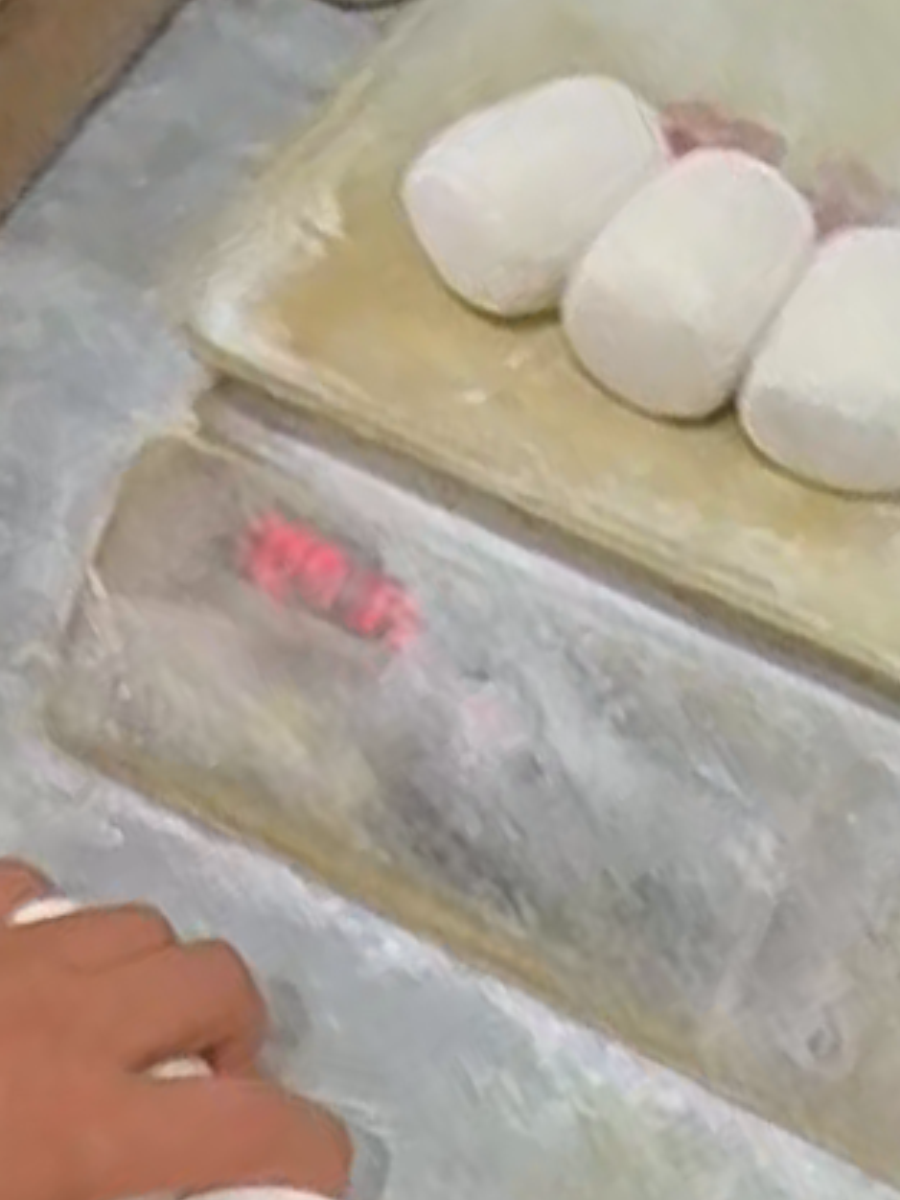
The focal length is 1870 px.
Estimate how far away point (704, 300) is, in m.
0.434
